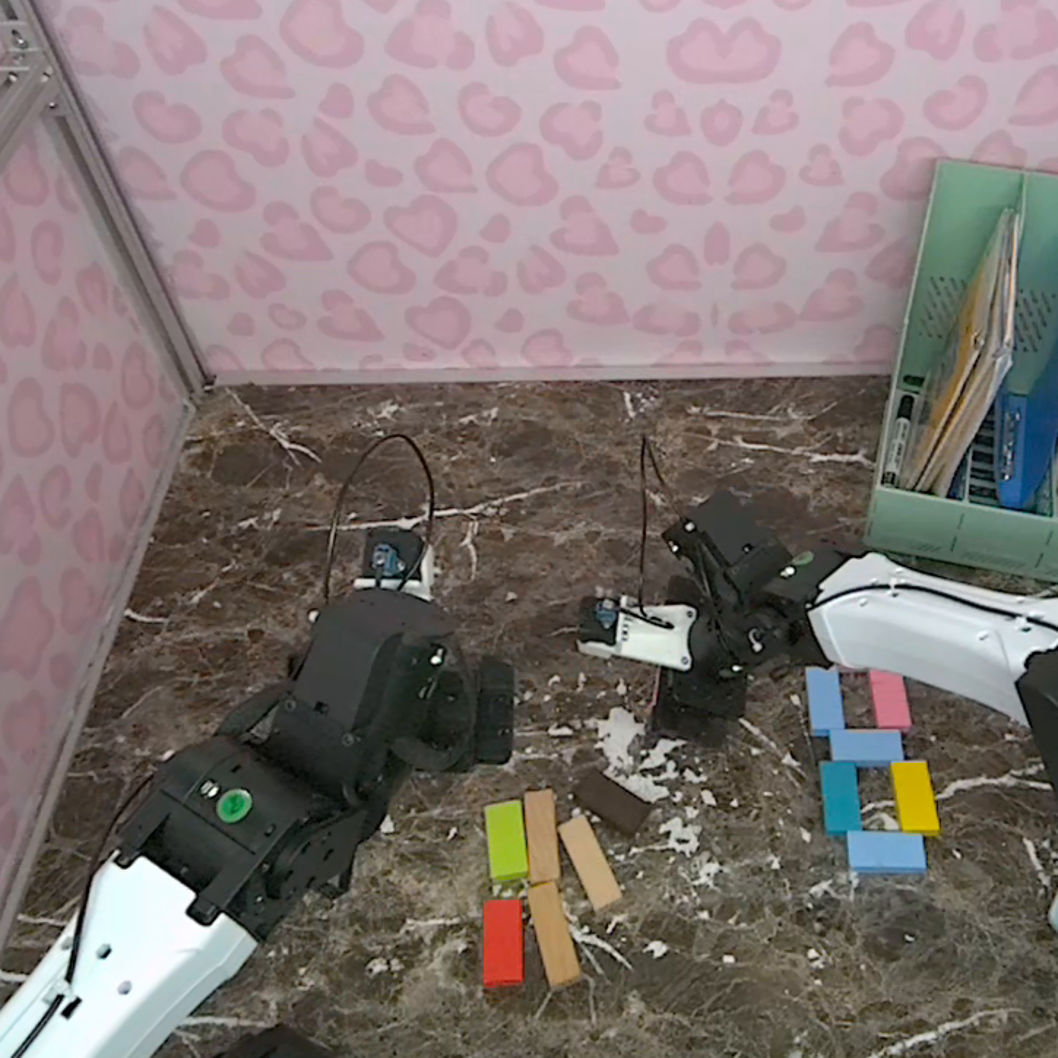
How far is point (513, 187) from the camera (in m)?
1.095
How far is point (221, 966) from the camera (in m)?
0.474
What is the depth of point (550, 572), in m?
1.073
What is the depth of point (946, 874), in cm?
87.9
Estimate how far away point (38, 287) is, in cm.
99.7
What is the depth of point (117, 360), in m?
1.140
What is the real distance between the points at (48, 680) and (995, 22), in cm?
104.5
